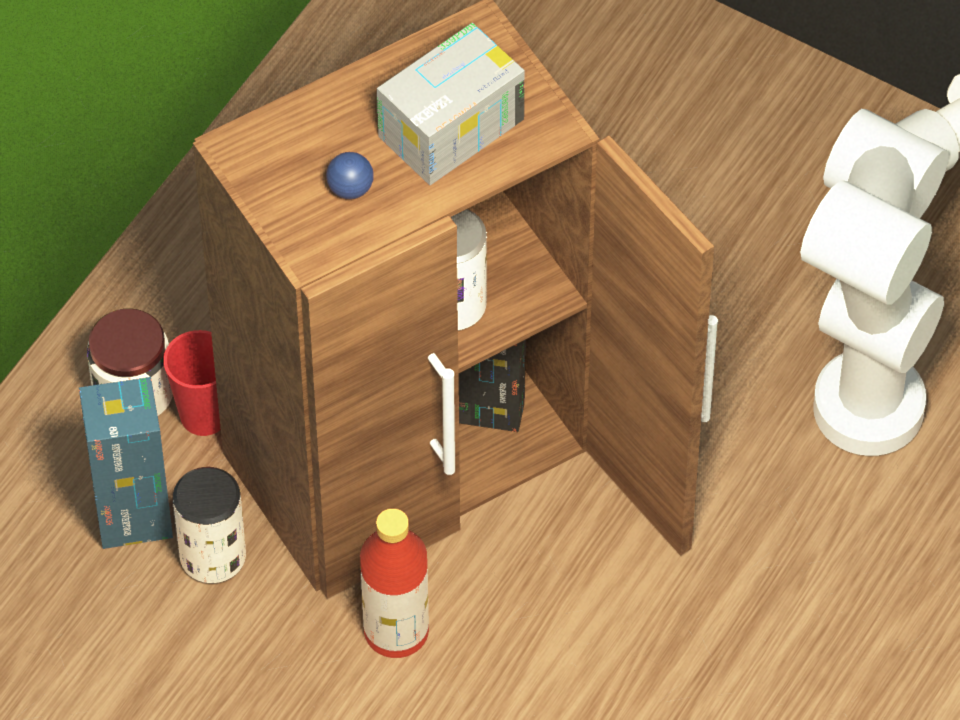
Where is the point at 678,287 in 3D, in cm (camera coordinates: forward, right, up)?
(399.9, 18.2, 6.6)

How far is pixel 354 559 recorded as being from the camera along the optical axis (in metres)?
4.301

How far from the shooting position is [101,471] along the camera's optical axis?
4.246m

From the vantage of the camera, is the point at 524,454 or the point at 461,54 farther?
the point at 524,454

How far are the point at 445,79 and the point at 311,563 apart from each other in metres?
0.606

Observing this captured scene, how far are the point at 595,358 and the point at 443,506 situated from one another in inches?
8.45

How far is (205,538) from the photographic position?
14.000ft

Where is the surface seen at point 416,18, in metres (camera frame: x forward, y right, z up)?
(4.732, -0.069, 0.370)

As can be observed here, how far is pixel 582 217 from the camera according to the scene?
4099mm

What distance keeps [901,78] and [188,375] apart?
33.17 inches

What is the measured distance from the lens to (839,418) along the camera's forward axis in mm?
4408

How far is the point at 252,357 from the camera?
4.142 meters

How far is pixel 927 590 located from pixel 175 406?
30.95 inches

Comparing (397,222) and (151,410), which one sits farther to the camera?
(151,410)

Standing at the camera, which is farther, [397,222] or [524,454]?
[524,454]

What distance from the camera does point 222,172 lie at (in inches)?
155.95

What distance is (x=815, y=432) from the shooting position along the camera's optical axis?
14.569 ft

